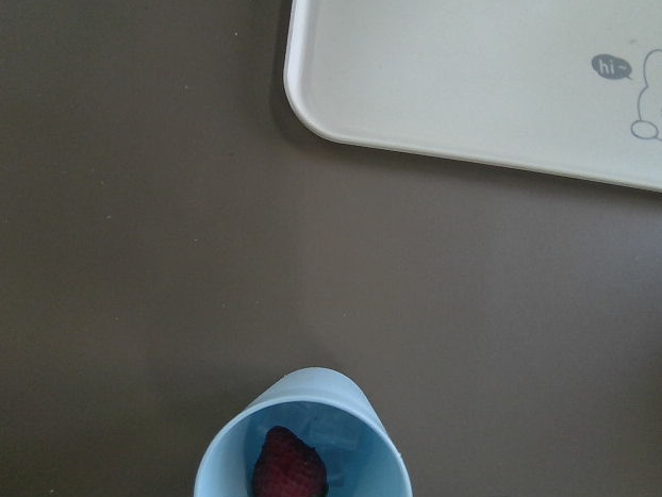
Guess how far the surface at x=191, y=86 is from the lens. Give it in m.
0.270 metres, roughly.
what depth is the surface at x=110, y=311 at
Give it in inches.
Roughly 9.8 inches from the viewpoint.
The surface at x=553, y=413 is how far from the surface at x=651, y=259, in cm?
Looks like 11.3 centimetres.
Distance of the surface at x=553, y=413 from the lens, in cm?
I'd estimate 27.9 centimetres.
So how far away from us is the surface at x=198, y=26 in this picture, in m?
0.275 metres from the camera.
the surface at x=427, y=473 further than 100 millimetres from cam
yep
